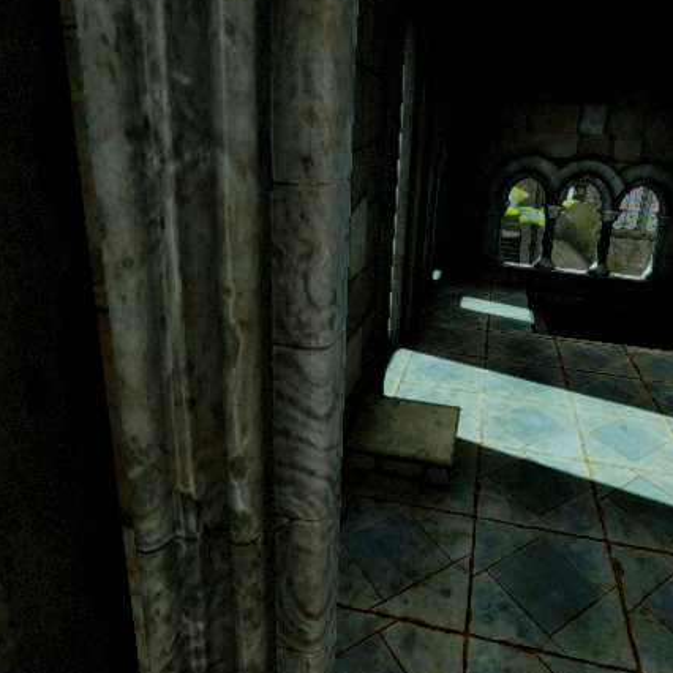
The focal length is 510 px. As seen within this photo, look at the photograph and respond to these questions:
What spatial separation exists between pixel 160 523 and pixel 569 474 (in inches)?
161

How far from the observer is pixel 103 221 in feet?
2.47

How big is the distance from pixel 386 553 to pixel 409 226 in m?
3.80

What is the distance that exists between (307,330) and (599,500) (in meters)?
3.95

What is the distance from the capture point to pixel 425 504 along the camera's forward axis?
3.98m

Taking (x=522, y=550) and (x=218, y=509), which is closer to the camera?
(x=218, y=509)

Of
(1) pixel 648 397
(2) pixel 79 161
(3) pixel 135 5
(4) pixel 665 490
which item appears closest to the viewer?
(3) pixel 135 5

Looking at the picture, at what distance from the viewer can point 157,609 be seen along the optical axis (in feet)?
3.40

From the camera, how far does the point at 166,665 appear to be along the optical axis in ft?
3.61

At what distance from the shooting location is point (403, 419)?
13.9 feet

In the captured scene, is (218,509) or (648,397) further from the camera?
(648,397)

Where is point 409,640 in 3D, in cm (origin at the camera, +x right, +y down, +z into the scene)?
(44, 169, 302)

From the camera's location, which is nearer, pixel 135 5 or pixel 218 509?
pixel 135 5

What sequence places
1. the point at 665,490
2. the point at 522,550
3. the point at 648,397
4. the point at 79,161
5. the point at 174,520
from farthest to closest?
the point at 648,397
the point at 665,490
the point at 522,550
the point at 174,520
the point at 79,161

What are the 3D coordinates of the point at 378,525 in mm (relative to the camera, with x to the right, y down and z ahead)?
(329, 1338, 3809)

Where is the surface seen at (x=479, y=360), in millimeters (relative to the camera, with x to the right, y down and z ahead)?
(1816, 292, 6237)

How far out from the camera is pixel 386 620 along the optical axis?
314cm

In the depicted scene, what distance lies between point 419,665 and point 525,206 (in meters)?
33.0

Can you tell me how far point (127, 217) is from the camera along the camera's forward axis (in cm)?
75

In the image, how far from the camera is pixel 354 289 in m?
3.63

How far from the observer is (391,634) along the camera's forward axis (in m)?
3.06

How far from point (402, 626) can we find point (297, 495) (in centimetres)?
246

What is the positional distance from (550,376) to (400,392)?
1887 millimetres
